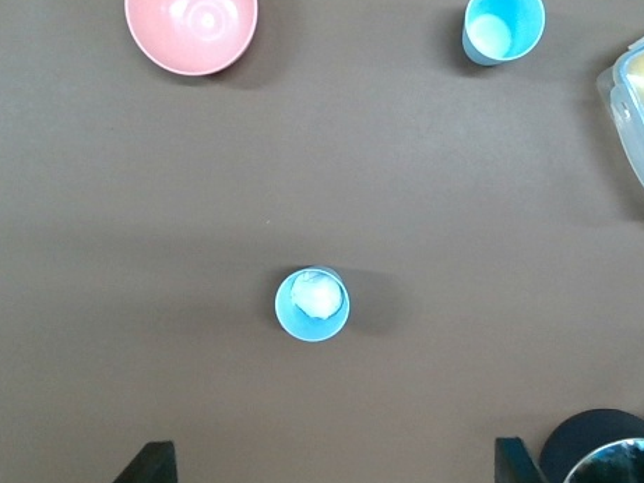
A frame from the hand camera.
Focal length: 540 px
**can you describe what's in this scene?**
a plain grey-brown surface is seen from above, with a pink bowl near the top left, a blue cup at the top right and another blue cup with something white in it near the middle. a clear container with a blue tint is partly cut off at the right edge. dark gripper fingers show at the bottom, along with a round dark object in the bottom right corner.

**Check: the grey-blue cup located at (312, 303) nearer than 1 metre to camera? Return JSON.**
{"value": true}

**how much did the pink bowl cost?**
can't tell from the photo

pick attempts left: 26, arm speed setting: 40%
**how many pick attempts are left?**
there are 26 pick attempts left.

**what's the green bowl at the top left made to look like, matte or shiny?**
the bowl at the top left is pink, not green, and it looks shiny.

